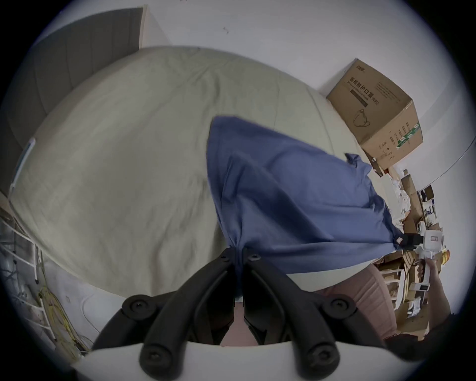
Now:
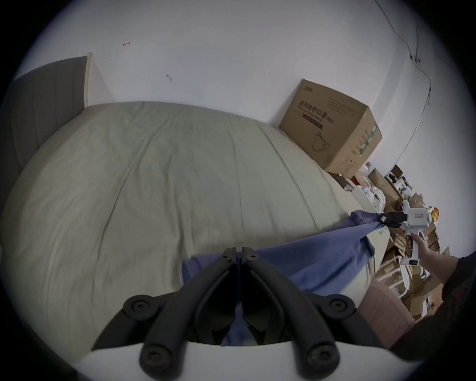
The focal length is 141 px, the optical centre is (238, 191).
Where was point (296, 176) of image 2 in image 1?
[331, 132]
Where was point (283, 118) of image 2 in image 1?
[332, 89]
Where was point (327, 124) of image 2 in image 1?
[371, 104]
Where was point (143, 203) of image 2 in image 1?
[197, 101]
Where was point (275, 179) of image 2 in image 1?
[310, 123]
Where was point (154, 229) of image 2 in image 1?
[202, 115]
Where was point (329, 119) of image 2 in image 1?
[374, 100]
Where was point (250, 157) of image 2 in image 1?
[291, 102]
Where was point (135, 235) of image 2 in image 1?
[185, 116]
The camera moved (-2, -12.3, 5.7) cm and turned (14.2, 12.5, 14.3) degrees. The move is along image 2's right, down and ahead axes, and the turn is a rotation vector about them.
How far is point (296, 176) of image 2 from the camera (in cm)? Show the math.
Match in image 1: (331, 132)
Lens distortion: too large to triangulate
Estimated depth ≈ 51.2 cm
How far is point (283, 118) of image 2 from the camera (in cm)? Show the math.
Match in image 1: (332, 89)
Lens distortion: too large to triangulate
Estimated depth ≈ 107.1 cm
